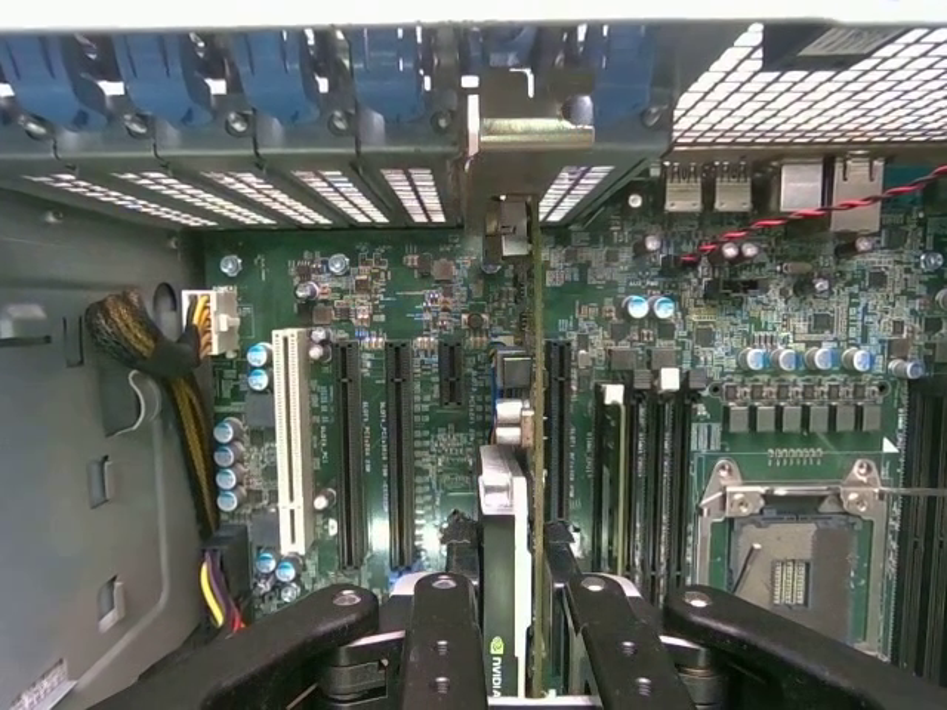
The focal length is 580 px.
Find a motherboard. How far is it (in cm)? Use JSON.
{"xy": [728, 443], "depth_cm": 22.9}
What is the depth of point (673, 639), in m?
0.10
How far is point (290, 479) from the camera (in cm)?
21.9
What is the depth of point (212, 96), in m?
0.11
